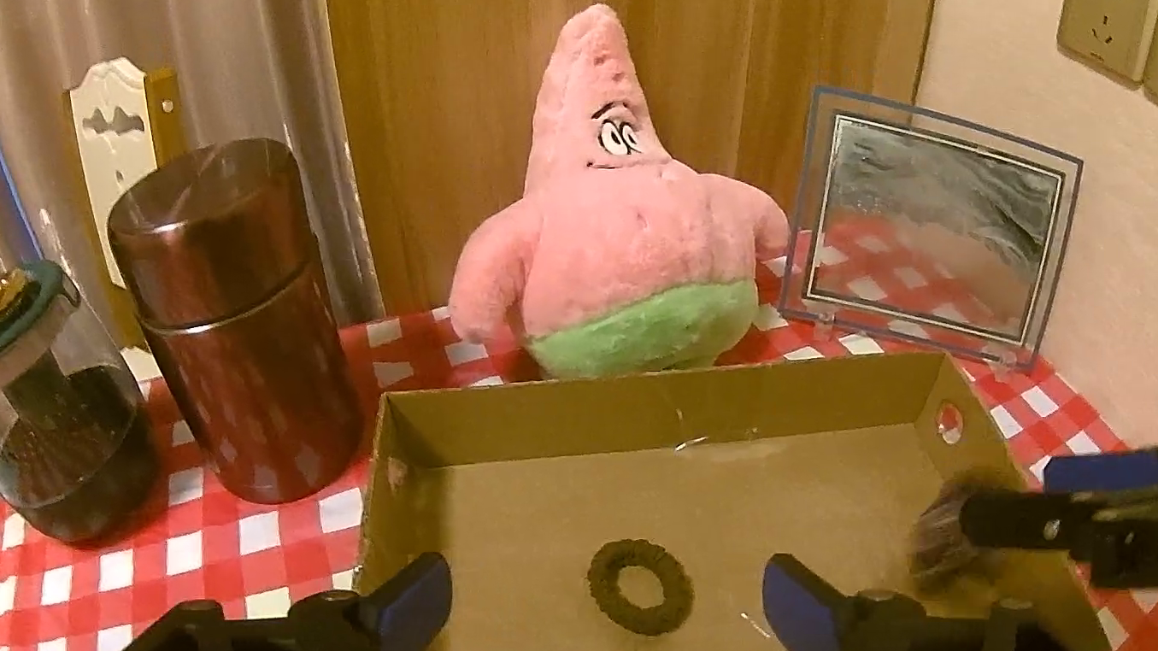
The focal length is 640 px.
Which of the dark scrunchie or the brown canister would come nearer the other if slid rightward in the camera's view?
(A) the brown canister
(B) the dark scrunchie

(A)

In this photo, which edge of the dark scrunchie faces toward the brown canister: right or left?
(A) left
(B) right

(A)

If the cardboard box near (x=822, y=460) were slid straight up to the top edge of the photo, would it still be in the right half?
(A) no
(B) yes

(B)

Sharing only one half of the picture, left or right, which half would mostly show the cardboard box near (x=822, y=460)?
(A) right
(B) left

(A)

